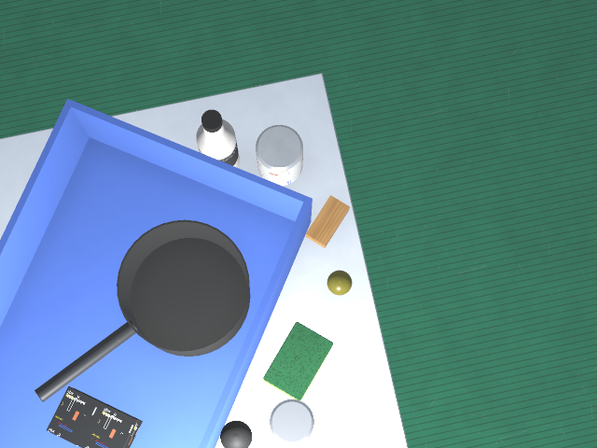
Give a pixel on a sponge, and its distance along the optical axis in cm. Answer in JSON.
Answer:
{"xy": [298, 361], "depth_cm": 185.2}

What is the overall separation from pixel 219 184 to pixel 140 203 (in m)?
0.142

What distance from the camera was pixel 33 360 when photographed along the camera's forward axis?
1879 millimetres

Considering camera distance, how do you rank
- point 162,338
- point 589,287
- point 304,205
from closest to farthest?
point 304,205 < point 162,338 < point 589,287

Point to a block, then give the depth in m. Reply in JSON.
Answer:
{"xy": [327, 221], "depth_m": 1.904}

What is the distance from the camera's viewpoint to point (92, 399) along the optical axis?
5.922 ft

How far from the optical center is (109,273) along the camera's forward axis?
6.258 ft

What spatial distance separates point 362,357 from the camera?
188.5 centimetres

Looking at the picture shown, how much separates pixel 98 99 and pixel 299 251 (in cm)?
106.2

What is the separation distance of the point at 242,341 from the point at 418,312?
0.897 meters

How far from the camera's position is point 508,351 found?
268.9 centimetres

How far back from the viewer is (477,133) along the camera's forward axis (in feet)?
9.161

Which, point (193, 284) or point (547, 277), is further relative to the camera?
point (547, 277)

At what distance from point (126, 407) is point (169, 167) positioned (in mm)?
388

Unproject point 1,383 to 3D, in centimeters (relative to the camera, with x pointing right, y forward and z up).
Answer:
(-46.8, 187.2, -25.1)

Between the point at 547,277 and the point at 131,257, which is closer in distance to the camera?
the point at 131,257

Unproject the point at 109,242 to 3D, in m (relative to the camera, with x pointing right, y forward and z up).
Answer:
(-0.305, 1.918, -0.029)

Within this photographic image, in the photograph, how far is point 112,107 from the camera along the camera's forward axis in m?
2.802

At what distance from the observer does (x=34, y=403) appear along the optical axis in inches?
73.44
